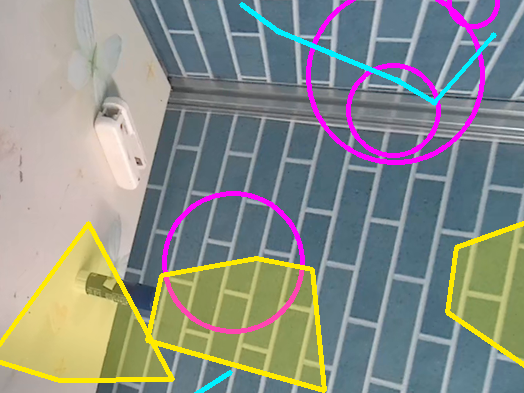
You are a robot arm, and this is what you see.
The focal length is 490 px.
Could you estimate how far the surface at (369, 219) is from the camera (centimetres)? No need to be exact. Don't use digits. seventy-one centimetres
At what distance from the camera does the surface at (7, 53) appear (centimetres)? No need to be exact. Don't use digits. thirty-eight centimetres
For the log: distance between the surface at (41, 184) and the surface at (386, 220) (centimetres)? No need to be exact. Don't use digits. forty-five centimetres
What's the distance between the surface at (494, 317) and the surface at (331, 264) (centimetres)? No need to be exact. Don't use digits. nineteen centimetres
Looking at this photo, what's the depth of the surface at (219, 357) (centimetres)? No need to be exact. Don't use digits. sixty-six centimetres
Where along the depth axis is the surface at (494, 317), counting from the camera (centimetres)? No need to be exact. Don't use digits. sixty-six centimetres
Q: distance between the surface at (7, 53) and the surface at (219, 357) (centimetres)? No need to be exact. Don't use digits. forty-five centimetres
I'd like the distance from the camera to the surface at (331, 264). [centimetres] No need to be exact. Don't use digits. sixty-nine centimetres
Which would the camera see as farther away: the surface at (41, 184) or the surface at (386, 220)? the surface at (386, 220)
